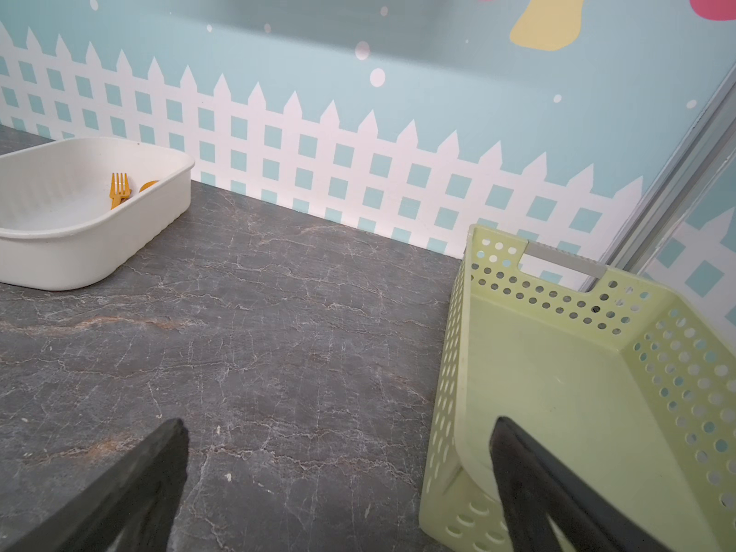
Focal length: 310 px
point (x=490, y=91) distance to camera: 410 mm
point (x=63, y=34) distance to camera: 450 mm
camera-to-point (x=422, y=439) distance: 238 mm
point (x=233, y=411) observed depth: 215 mm
camera range to point (x=490, y=78): 403 mm
lens-to-point (x=404, y=528) distance: 191 mm
estimated depth of point (x=186, y=435): 94 mm
